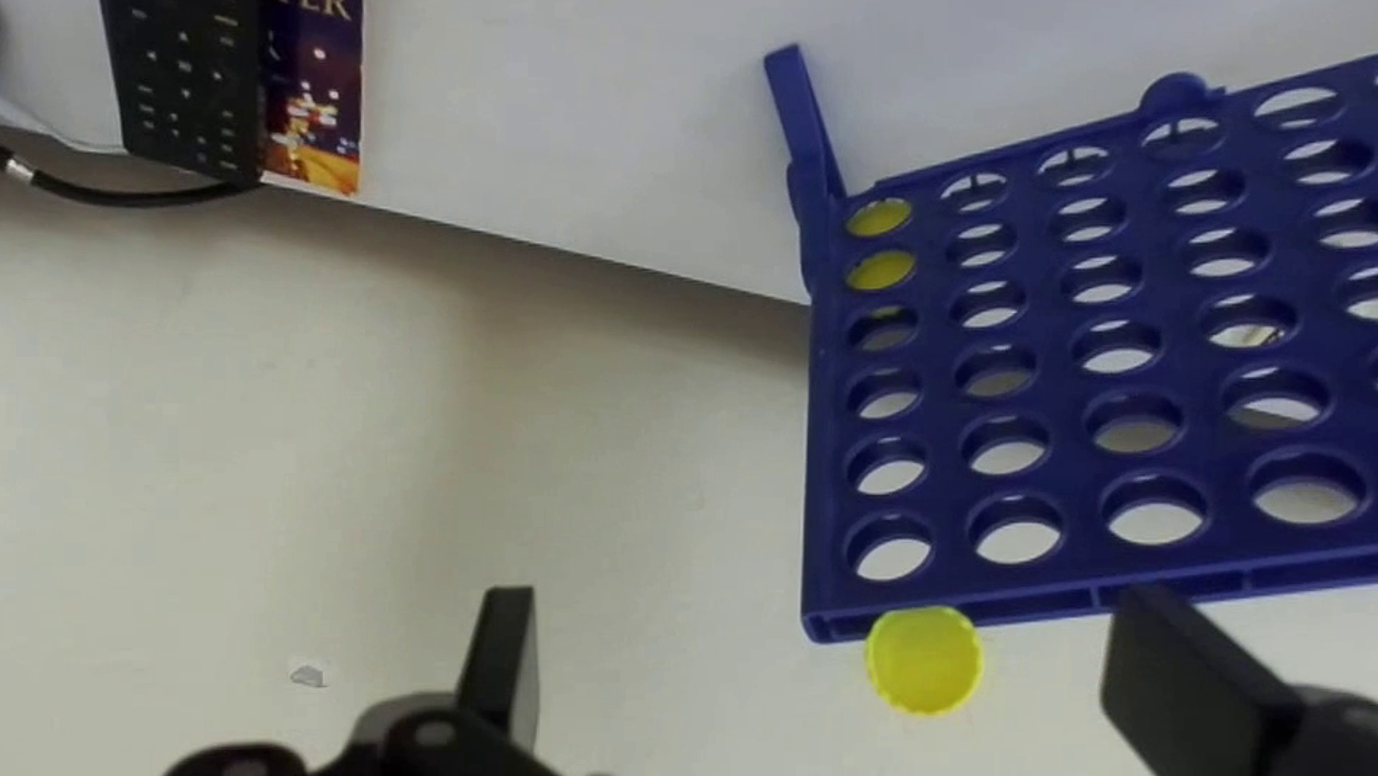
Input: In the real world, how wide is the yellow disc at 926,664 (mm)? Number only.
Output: 31
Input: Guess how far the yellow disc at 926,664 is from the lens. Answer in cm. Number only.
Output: 29.0
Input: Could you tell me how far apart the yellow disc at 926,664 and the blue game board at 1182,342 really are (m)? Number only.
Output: 0.120
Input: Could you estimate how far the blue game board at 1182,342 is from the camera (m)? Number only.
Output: 0.307
